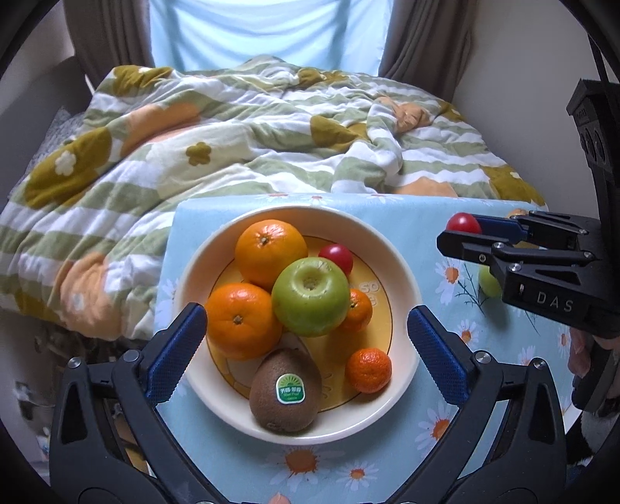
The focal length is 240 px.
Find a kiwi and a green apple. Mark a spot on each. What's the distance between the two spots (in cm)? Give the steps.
Kiwi: at (285, 392), depth ≈ 12.6 cm
Green apple: at (310, 294), depth ≈ 13.7 cm
Offset across the image ≈ 6.6 cm
Depth offset = 13.7 - 12.6 = 1.1 cm
Total distance = sqrt(offset across the image^2 + depth offset^2) = sqrt(6.6^2 + 1.1^2) = 6.7 cm
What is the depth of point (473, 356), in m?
0.063
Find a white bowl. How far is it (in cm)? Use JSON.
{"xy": [356, 412], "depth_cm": 13.8}
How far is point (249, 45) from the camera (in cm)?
95.0
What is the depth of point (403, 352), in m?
0.165
